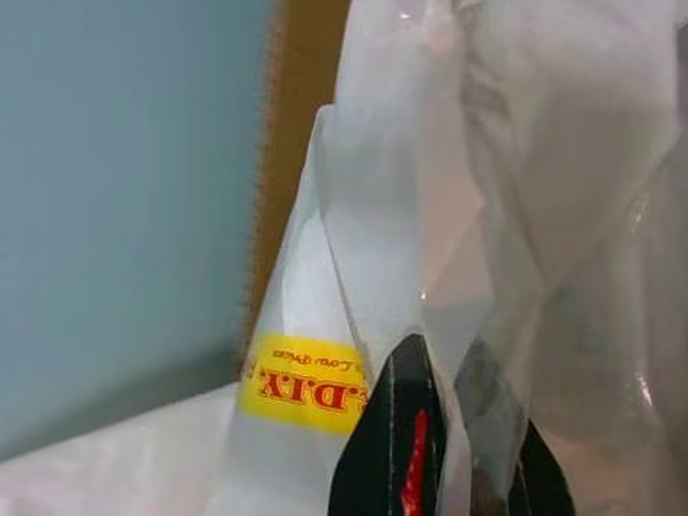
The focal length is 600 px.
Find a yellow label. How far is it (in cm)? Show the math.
Pixel: (302, 384)
Edge pixels: (296, 424), (315, 340)
Size in pixels = √((315 - 296)² + (424 - 340)²) = 86 px
Real size ≈ 1.7 cm
Depth = focal length · real size / size in pixels = 600 · 1.7 / 86 = 11.9 cm
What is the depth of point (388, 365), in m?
0.081
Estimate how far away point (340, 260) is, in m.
0.117
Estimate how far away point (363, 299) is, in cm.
11.3
